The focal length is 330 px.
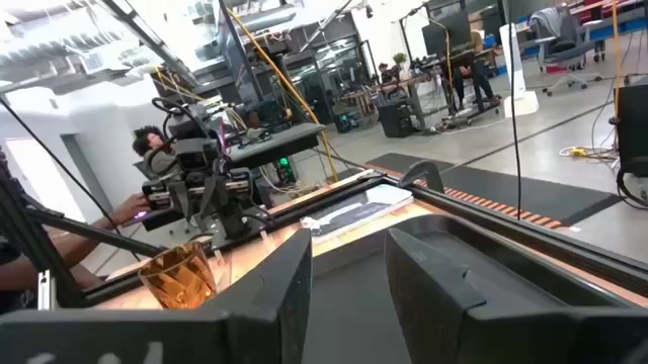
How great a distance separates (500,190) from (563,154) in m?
0.76

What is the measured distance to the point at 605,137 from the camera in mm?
2700

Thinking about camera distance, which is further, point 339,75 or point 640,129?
point 339,75

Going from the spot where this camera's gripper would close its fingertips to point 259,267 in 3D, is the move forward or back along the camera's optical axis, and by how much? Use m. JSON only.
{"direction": "back", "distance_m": 0.032}

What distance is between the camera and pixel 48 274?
647mm

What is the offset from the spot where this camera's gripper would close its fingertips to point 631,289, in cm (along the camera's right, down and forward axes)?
(27.5, 7.9, 19.0)

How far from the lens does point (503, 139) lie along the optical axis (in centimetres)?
346.0

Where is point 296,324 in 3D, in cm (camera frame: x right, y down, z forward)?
(-0.6, 3.4, 8.0)

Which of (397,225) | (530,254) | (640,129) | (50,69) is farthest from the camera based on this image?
(50,69)

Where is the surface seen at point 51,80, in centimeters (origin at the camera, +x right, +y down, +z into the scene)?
(-374.2, -144.0, 449.6)

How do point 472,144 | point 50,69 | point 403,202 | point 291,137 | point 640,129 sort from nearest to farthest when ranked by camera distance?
point 403,202 < point 291,137 < point 640,129 < point 472,144 < point 50,69

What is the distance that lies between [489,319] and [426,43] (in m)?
5.28

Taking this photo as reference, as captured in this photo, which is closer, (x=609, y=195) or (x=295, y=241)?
(x=295, y=241)

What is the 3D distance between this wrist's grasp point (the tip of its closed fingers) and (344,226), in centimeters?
53.2

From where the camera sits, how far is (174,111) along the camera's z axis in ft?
2.05

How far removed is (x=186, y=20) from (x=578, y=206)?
5177mm

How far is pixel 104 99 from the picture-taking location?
196.46 inches

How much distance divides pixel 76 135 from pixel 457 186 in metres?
5.37

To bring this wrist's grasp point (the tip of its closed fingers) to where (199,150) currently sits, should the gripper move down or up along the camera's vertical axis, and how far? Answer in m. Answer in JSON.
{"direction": "up", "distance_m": 0.077}

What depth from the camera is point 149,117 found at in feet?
17.21

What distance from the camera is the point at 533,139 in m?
3.22

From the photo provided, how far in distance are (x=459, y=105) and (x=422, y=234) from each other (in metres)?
4.80

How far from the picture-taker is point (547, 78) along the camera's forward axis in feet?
16.39

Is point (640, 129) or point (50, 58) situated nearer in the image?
point (640, 129)

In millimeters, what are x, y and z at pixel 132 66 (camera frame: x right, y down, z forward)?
(-2794, -1745, 4805)

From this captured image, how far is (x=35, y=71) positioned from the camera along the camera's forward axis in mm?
4294

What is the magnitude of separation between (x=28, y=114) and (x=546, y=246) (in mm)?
6047
